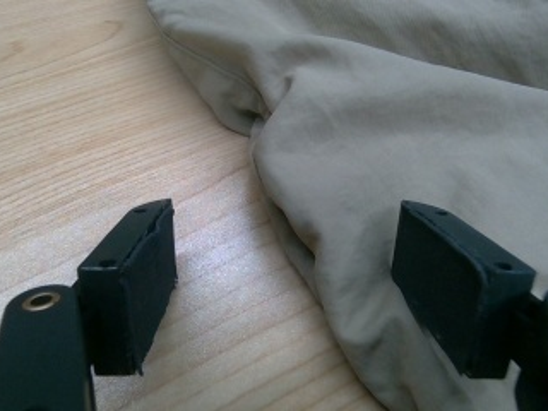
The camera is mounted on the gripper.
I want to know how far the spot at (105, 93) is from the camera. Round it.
around 0.14 m
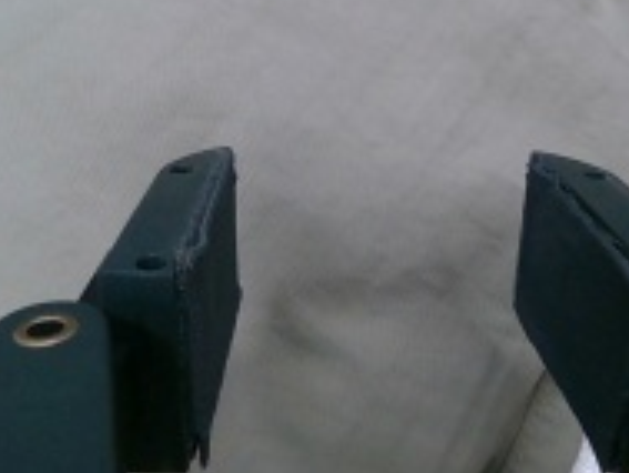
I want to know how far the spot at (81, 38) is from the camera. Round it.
around 0.13 m
